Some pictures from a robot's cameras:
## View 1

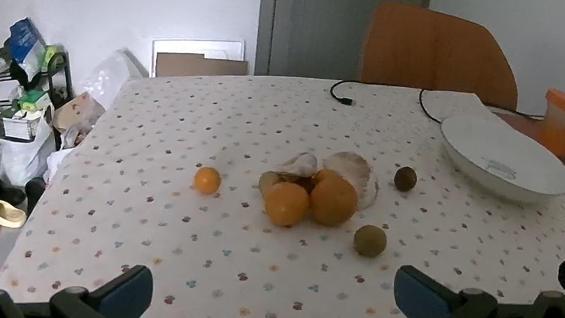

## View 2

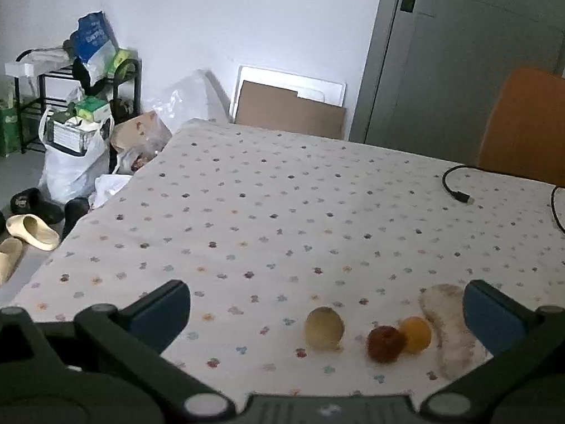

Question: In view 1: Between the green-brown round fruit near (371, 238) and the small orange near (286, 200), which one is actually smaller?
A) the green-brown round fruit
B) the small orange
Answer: A

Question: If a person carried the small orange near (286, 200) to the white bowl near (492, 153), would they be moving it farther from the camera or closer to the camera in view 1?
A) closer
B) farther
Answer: B

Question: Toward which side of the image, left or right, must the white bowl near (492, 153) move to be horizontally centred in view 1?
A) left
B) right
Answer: A

